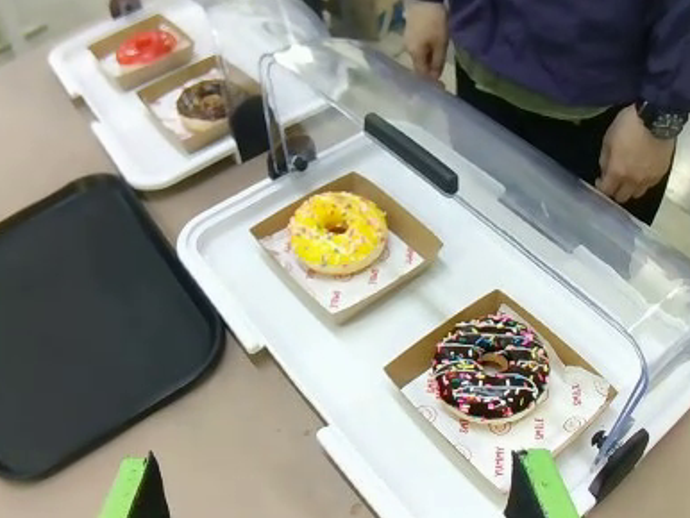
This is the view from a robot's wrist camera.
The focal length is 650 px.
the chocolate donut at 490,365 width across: 9.1 cm
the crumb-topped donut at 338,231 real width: 9.0 cm
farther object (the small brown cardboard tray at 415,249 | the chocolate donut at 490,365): the small brown cardboard tray
